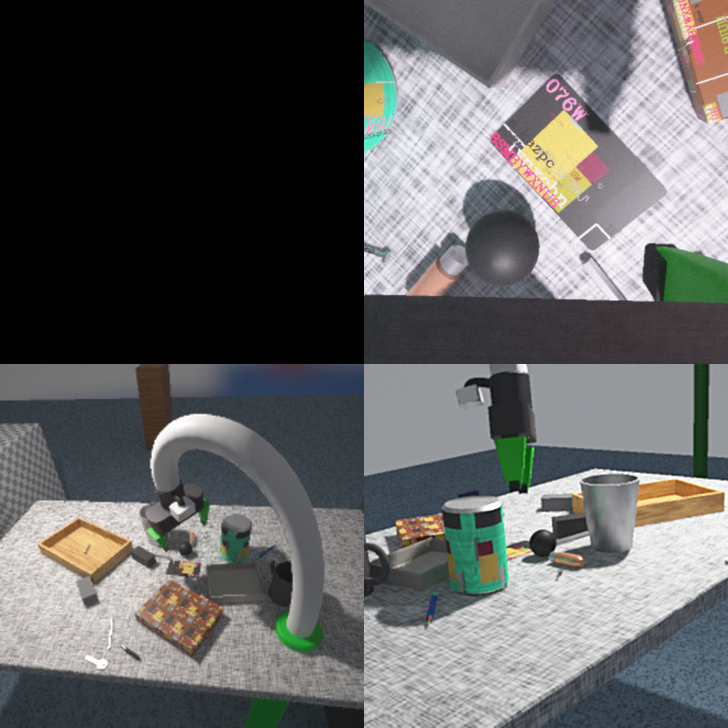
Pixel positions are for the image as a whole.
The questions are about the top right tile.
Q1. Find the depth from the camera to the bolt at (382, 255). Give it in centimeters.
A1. 24.7 cm

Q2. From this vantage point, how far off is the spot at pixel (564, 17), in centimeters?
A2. 19.8 cm

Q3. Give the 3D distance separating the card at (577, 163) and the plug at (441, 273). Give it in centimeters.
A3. 10.0 cm

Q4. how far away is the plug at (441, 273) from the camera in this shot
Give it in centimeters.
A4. 22.8 cm

